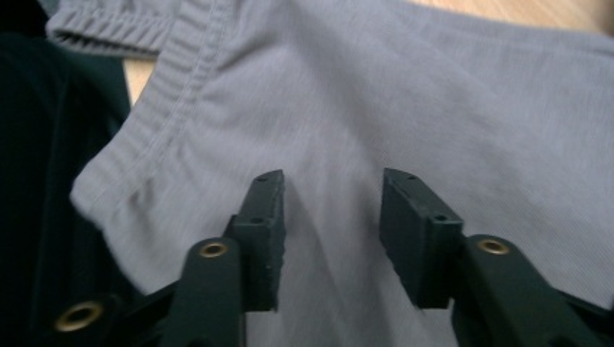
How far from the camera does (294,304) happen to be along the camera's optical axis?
12.7cm

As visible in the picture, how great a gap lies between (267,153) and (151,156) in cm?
6.0

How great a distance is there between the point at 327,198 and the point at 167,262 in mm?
77

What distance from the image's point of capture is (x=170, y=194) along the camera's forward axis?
0.508ft

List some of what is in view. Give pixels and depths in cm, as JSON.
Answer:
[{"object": "ribbed cuff", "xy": [171, 80], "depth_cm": 17.2}]

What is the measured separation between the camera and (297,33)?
0.175m

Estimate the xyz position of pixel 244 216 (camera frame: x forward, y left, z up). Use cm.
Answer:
(7.7, 1.5, -1.1)

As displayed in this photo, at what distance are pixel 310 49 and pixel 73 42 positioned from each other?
0.470ft

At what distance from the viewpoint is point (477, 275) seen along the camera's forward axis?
0.204ft

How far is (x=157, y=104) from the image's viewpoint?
170 mm

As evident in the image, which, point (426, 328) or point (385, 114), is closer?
point (426, 328)

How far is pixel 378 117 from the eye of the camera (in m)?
0.160

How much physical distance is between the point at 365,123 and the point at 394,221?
80mm

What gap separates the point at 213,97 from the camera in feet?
0.556

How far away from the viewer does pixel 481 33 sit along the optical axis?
7.23 inches

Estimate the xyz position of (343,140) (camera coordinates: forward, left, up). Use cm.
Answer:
(16.3, -1.9, 1.7)

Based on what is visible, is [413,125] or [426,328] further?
[413,125]

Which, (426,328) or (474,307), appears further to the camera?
(426,328)
